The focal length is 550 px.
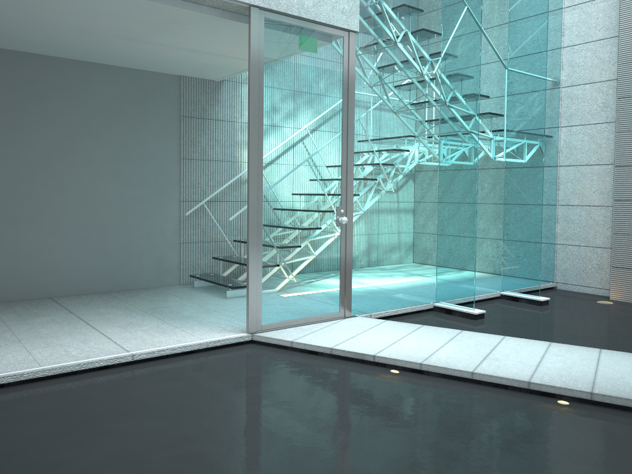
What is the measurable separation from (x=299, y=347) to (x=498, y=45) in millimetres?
3368

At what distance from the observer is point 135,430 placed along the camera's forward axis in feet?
7.13

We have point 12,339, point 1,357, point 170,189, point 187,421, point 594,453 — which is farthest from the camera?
point 170,189

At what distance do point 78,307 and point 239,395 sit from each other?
2.22 m

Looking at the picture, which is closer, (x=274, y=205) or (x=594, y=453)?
(x=594, y=453)

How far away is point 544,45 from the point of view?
4.77 metres

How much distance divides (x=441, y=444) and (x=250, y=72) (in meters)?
2.36

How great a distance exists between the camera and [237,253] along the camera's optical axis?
5646 millimetres

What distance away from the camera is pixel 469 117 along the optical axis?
4262 millimetres

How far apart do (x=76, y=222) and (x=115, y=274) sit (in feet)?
1.89

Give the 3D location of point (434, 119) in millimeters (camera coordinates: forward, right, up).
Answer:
(4456, 963, 803)

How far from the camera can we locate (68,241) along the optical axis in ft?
15.2

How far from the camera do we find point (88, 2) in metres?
3.23

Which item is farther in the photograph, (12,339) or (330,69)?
(330,69)

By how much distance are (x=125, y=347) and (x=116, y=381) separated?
423 millimetres

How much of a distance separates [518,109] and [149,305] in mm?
3630

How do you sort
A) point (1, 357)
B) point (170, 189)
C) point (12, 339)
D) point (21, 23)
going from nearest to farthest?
point (1, 357) < point (12, 339) < point (21, 23) < point (170, 189)

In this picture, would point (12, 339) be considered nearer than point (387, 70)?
Yes

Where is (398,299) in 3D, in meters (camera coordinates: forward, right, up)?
(4.28, 0.65, -0.64)

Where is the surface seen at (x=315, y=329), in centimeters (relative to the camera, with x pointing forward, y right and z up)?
(360, -1, -73)

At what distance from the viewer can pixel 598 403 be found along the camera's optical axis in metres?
2.50

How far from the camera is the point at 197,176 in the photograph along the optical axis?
17.5 feet

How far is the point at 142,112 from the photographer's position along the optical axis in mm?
4989
